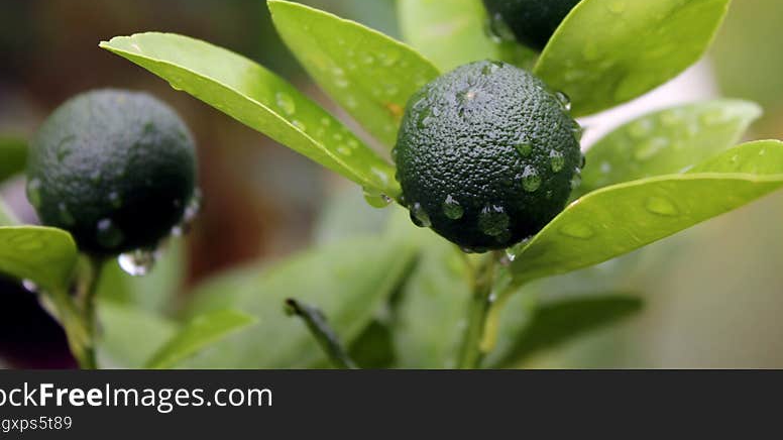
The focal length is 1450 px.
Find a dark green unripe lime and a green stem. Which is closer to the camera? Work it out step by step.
Dark green unripe lime: at (486, 154), depth ~ 22.2 cm
Green stem: at (478, 315), depth ~ 25.1 cm
Depths: 22.2 < 25.1
Answer: dark green unripe lime
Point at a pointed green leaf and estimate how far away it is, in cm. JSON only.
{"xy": [257, 103], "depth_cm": 21.2}
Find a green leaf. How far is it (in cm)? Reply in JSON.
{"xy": [656, 207], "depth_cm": 21.2}
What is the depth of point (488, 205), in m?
0.22
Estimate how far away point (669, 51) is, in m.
0.24
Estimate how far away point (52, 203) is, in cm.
25.4
